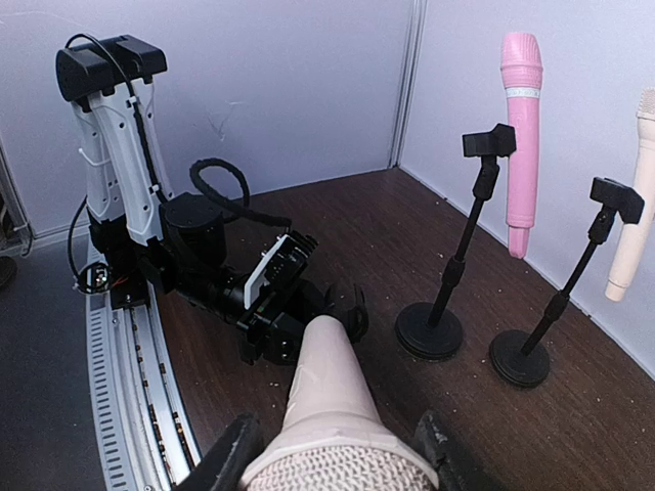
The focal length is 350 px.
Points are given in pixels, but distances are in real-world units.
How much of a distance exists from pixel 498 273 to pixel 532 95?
0.444 m

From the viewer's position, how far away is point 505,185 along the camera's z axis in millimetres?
721

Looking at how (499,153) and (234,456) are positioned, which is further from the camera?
(499,153)

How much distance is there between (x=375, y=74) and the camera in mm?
842

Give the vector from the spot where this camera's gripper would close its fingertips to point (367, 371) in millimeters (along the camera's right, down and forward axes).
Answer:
(47, 123, 366)

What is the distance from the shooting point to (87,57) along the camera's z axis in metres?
0.251

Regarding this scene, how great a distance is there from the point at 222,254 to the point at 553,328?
568 mm

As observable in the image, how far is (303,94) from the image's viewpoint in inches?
30.71

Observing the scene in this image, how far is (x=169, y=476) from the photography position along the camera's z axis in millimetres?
308

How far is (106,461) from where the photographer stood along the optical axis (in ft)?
0.983

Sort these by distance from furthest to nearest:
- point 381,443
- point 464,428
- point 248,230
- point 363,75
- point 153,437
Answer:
1. point 363,75
2. point 248,230
3. point 464,428
4. point 153,437
5. point 381,443

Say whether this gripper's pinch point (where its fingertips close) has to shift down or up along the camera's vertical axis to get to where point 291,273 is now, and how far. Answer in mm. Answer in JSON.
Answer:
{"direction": "up", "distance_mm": 30}

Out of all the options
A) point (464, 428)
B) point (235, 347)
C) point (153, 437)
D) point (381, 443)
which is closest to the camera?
point (381, 443)

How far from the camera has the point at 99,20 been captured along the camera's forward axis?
45.2 centimetres

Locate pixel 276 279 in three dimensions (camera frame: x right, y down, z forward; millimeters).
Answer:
(-47, 31, 289)

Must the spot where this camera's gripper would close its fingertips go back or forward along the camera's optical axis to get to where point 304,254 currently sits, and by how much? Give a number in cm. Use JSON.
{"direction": "forward", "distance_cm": 18.5}

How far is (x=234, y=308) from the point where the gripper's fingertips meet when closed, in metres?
0.263

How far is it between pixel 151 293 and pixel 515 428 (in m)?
0.600

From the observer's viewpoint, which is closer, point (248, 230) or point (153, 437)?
point (153, 437)

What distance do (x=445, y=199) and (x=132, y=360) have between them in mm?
781

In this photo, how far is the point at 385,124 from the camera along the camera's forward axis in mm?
955

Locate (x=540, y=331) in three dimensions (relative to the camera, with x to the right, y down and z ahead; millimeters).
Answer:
(298, 127, 426)

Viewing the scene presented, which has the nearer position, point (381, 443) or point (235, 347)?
point (381, 443)

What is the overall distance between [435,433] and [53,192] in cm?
82.3

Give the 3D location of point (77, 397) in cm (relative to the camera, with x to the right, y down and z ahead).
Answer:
(-35.2, 21.2, 35.6)

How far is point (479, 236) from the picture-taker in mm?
743

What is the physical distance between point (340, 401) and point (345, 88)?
2.792ft
